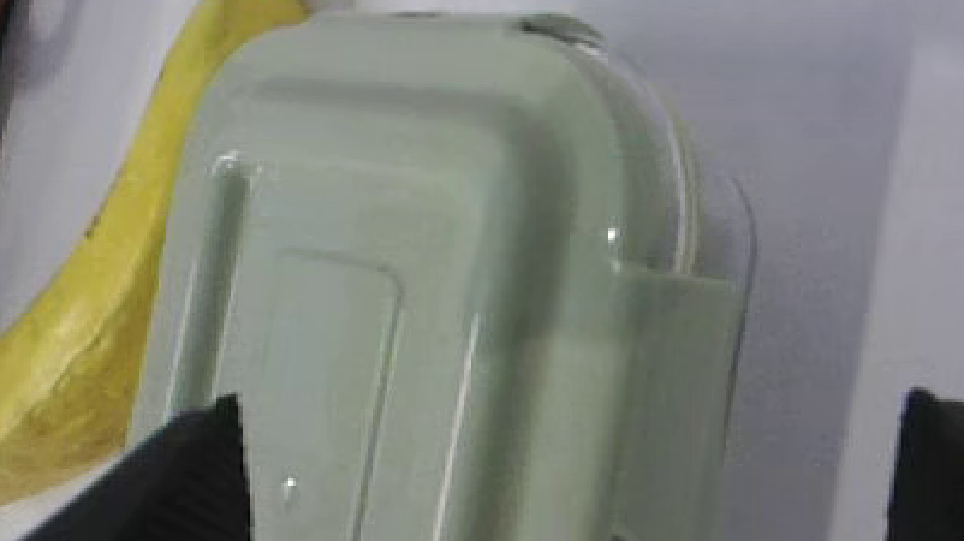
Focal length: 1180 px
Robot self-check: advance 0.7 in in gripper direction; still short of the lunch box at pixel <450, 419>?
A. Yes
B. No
A
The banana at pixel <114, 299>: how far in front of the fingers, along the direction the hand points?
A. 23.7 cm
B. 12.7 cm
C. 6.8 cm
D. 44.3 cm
B
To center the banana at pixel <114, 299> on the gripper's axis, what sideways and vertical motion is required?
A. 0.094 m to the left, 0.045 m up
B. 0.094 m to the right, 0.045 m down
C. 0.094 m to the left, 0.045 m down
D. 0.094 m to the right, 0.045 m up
C
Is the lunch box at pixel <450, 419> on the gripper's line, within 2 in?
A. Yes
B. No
A
